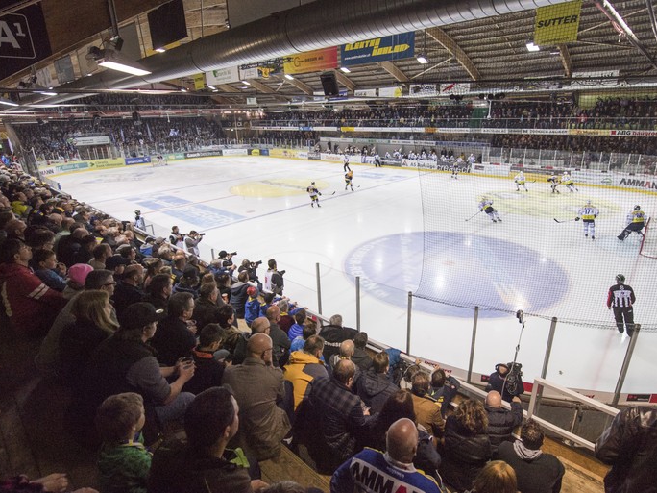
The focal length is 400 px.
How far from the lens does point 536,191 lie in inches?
832

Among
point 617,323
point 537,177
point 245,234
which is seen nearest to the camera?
point 617,323

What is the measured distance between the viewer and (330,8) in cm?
700

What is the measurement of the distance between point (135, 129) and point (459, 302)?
45.4m

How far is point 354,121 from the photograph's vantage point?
119 ft

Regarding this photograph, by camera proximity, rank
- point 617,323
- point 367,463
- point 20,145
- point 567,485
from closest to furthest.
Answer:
point 367,463 → point 567,485 → point 617,323 → point 20,145

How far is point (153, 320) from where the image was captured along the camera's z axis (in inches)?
106

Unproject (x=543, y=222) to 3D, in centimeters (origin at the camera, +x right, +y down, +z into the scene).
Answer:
(841, -94, 1528)

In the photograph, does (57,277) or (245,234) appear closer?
(57,277)

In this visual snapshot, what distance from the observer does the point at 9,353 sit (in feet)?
11.8

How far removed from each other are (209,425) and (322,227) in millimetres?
13546

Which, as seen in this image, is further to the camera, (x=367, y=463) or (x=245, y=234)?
(x=245, y=234)

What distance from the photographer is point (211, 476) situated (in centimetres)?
161

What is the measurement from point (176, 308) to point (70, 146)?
142 feet

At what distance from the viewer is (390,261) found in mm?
11423

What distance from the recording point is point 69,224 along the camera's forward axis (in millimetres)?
7910

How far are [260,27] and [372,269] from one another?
631cm

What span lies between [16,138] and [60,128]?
4.44 m

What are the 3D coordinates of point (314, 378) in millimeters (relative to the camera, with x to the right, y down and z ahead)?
(-110, 1089, 3308)

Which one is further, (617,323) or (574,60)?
(574,60)

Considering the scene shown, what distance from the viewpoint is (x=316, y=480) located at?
265cm

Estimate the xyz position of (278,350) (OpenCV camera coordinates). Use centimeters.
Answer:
(-55, 114, 441)

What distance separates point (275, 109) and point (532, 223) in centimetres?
3374
